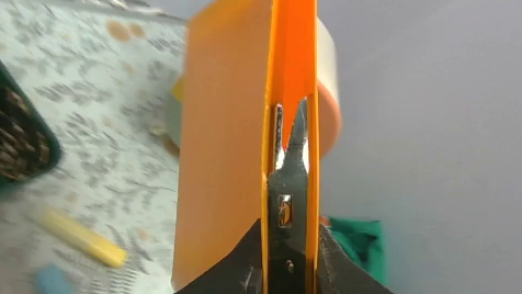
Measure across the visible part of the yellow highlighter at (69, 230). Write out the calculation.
True size ≈ 10.7 cm
Edges: (34, 208), (123, 263)
Size in the image = √((123 - 34)² + (263 - 208)²) = 105 px
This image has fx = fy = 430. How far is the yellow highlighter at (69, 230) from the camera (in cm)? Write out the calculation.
Depth = focal length × true size / size in the image = 430 × 10.7 / 105 = 43.8 cm
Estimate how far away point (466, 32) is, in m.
0.686
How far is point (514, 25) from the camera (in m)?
0.650
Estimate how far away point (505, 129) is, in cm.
68.3
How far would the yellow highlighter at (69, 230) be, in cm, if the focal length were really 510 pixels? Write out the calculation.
Depth = focal length × true size / size in the image = 510 × 10.7 / 105 = 52.0 cm
